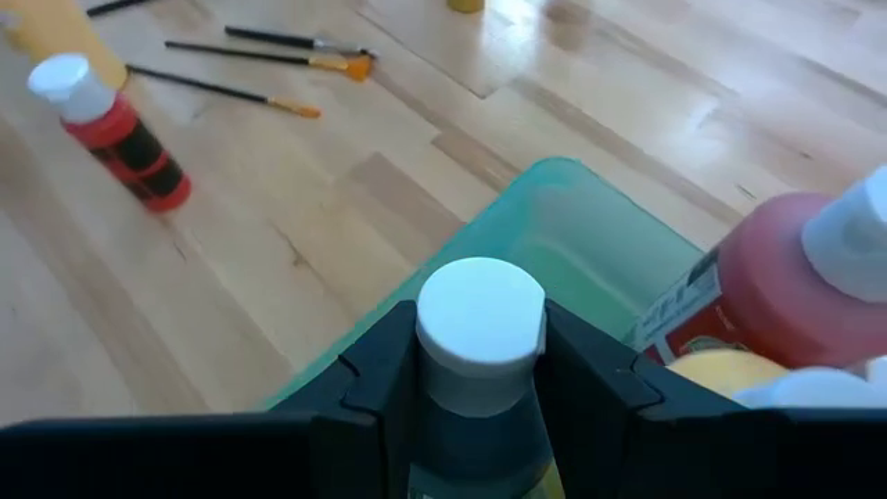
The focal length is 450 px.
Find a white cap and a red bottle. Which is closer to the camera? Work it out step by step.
White cap: pixel (478, 368), depth ~ 8.2 cm
Red bottle: pixel (776, 284), depth ~ 12.0 cm
Compare the depths: 8.2 < 12.0
Answer: white cap
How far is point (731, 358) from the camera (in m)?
0.123
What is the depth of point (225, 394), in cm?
24.0
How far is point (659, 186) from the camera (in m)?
0.300
